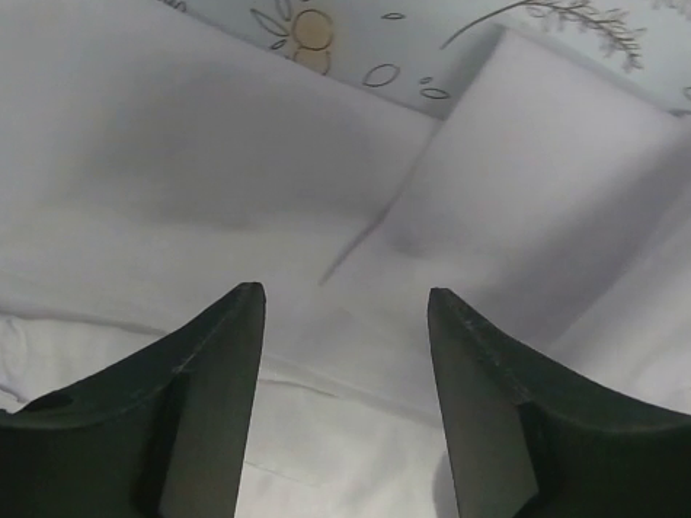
Which lies at a shorter distance from the camera: pixel (374, 299) or pixel (509, 29)?
=> Pixel (509, 29) is in front.
Which of these two is further from the camera: pixel (550, 310), pixel (262, 109)?
=> Pixel (550, 310), I'd say.
Are the camera and pixel (15, 384) separated by more than 9.6cm?
=> Yep
